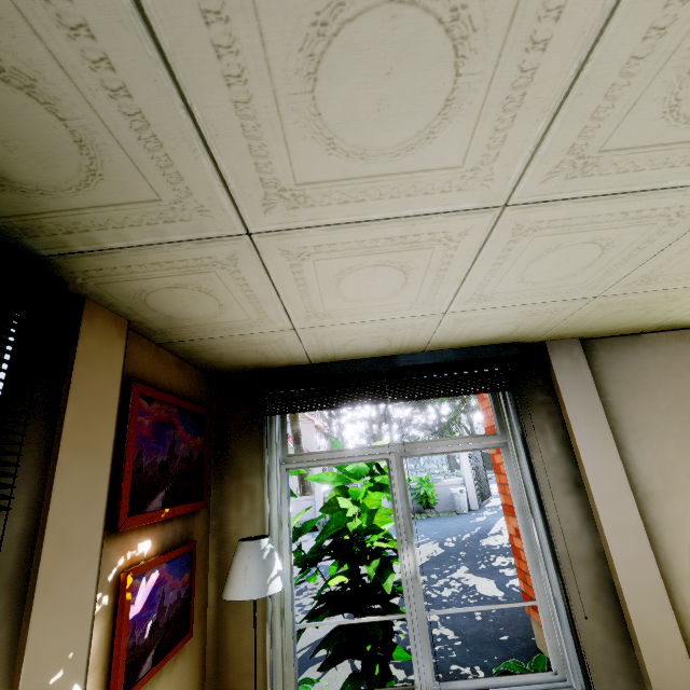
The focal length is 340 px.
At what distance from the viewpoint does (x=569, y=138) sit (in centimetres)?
107

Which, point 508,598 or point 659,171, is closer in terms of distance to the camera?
point 659,171

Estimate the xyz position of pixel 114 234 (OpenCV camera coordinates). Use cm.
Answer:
(-85, -41, 128)

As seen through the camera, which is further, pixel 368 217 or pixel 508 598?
pixel 508 598

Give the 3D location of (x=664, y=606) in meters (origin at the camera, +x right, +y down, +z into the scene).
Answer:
(2.25, 1.84, 2.42)

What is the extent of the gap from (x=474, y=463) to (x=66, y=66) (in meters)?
18.1

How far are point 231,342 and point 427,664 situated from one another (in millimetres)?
2674

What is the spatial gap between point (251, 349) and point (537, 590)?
2.79m

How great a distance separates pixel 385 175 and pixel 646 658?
350cm

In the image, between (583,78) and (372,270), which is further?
(372,270)

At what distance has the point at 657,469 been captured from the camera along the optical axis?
2.77 metres

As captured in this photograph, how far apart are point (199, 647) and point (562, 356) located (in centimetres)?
362

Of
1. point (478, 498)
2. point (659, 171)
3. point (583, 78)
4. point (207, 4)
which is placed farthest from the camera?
point (478, 498)

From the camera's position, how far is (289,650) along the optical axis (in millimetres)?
2514

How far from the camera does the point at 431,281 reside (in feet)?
6.10

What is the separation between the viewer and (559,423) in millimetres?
2926

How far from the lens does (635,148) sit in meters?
1.13

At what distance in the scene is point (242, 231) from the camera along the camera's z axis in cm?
133

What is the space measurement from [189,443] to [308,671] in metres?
3.69

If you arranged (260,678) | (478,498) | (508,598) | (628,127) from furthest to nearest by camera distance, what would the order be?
1. (478,498)
2. (508,598)
3. (260,678)
4. (628,127)

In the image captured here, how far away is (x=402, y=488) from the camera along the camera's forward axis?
2.84 meters

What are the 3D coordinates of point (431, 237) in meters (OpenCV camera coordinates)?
(0.37, -0.46, 1.49)

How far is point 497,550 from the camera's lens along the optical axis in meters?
8.41
